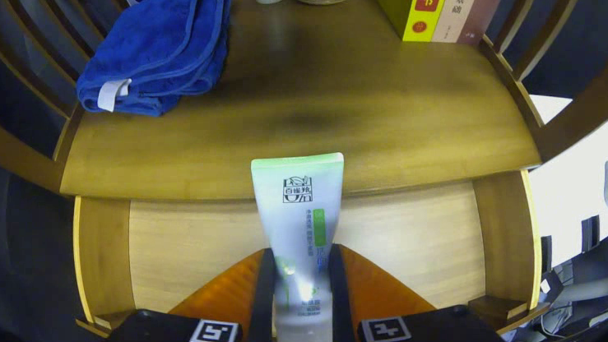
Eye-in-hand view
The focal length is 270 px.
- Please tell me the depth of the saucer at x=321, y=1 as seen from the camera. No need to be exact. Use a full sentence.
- The saucer at x=321, y=1 lies at roughly 30 centimetres from the camera.
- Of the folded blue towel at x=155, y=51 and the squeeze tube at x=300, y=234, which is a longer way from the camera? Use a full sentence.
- Of the folded blue towel at x=155, y=51 and the squeeze tube at x=300, y=234, the camera is farther from the folded blue towel.
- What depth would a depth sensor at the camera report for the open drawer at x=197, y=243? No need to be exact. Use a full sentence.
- The camera's distance to the open drawer at x=197, y=243 comes out to 33 centimetres.
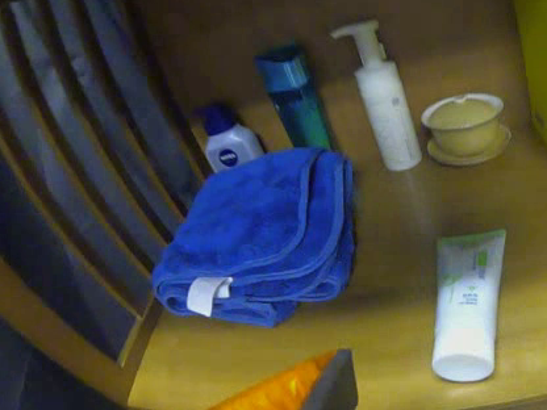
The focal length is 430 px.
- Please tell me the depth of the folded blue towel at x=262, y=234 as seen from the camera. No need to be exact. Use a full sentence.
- The folded blue towel at x=262, y=234 lies at roughly 35 centimetres from the camera.
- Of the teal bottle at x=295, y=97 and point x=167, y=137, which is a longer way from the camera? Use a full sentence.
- Of the teal bottle at x=295, y=97 and point x=167, y=137, the camera is farther from point x=167, y=137.
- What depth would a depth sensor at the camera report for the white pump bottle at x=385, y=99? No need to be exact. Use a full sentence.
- The camera's distance to the white pump bottle at x=385, y=99 comes out to 41 centimetres.
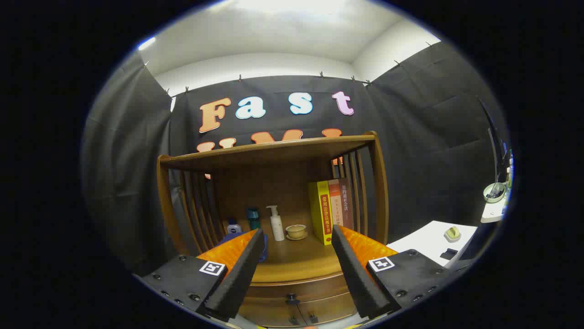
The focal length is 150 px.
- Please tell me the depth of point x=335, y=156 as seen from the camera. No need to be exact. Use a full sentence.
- Point x=335, y=156 lies at roughly 60 centimetres from the camera.
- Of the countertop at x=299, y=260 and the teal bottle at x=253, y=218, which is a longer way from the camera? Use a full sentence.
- Of the countertop at x=299, y=260 and the teal bottle at x=253, y=218, the camera is farther from the teal bottle.
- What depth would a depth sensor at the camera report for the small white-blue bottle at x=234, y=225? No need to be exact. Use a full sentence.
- The camera's distance to the small white-blue bottle at x=234, y=225 comes out to 57 centimetres.
